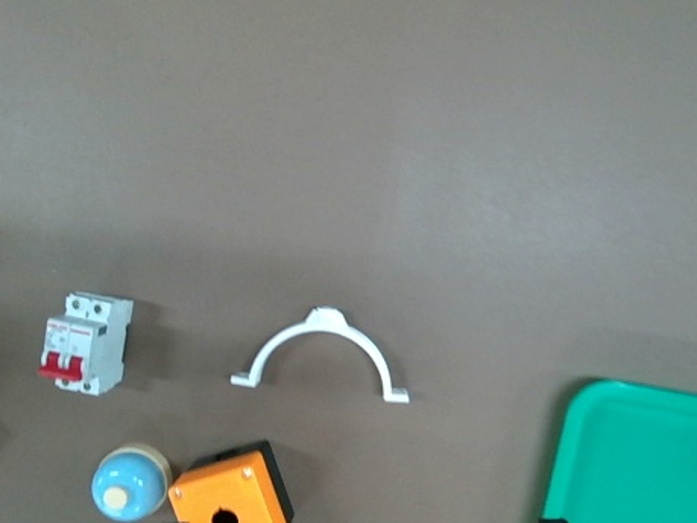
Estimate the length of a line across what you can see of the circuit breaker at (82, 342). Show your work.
True size ≈ 6.2 cm
Opposite edges: (45, 336), (123, 349)
Size in pixels = √((123 − 45)² + (349 − 336)²) = 79 px
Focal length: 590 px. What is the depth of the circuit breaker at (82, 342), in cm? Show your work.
Distance = focal length × true size / size in pixels = 590 × 6.2 / 79 = 46.3 cm
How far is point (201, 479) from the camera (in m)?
0.465
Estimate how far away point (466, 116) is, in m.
0.487
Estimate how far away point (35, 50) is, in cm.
47.9
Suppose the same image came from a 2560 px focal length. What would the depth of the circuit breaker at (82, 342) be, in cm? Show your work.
Distance = focal length × true size / size in pixels = 2560 × 6.2 / 79 = 200.9 cm
